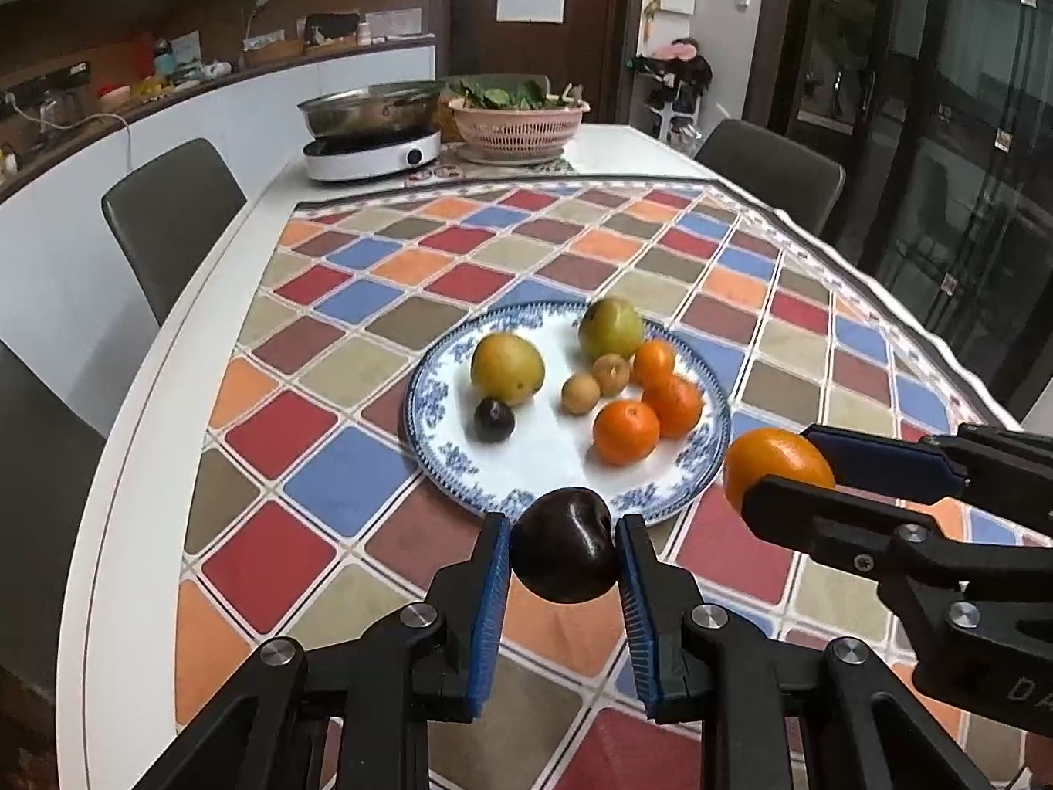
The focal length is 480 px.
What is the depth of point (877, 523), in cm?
9.2
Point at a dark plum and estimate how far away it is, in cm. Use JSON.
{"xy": [567, 557], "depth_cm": 10.7}
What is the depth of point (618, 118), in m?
2.069
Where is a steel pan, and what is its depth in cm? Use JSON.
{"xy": [373, 113], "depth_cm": 58.9}
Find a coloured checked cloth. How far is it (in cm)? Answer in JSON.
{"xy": [322, 501], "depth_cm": 25.5}
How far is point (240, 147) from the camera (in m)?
1.342
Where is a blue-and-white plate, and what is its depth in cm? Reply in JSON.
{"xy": [445, 455], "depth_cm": 27.4}
